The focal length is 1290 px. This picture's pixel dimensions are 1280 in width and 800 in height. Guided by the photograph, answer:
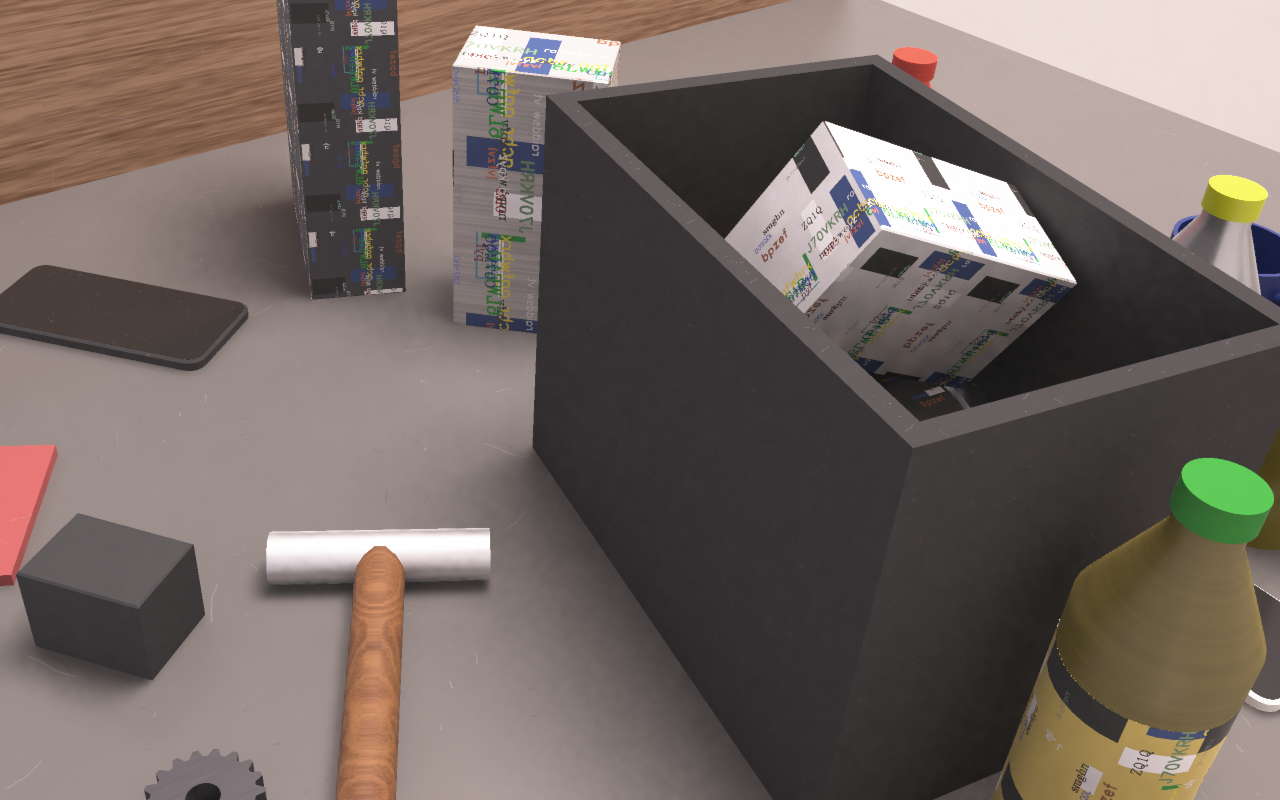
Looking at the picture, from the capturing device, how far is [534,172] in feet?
2.602

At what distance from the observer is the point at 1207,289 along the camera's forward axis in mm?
537

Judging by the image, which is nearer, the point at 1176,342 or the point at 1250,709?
the point at 1176,342

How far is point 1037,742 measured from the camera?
50.4 centimetres

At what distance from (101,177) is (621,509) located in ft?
1.852

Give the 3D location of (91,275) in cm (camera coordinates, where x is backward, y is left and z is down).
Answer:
(-86.1, 36.5, -8.3)

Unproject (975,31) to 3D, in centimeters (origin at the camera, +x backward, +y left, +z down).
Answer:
(-301.8, -78.3, -86.0)

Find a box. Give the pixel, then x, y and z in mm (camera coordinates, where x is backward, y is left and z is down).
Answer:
(508, 163), at (-791, 80, -145)

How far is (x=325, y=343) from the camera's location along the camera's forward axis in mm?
833

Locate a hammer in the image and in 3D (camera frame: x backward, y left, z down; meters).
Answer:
(375, 626), at (-0.604, 0.124, 0.106)

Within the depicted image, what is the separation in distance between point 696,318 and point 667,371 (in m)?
0.043

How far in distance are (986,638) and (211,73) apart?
0.765 metres

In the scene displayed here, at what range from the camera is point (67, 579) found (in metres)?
0.581

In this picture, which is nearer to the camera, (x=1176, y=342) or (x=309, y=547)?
(x=1176, y=342)

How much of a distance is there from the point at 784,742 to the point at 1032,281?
231 mm

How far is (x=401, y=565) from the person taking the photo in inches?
25.48

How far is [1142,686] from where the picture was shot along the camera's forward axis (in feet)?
1.483

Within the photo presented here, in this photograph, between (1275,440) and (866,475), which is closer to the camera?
(866,475)

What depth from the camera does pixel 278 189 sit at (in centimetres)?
99.7
